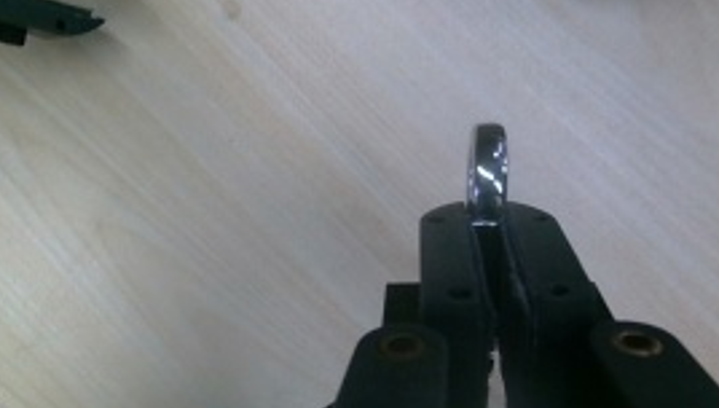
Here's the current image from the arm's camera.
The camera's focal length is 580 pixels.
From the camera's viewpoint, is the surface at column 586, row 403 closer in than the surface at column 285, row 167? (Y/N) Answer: Y.
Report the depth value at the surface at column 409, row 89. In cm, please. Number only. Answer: 18.7
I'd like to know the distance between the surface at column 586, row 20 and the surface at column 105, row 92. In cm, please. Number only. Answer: 15.7
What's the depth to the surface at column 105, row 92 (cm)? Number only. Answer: 20.1
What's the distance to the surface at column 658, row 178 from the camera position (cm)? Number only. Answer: 17.7
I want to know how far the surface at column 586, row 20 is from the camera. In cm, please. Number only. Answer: 17.9
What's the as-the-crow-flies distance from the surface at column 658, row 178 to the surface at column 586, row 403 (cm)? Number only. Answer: 12.8
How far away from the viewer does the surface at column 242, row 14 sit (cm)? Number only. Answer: 19.4
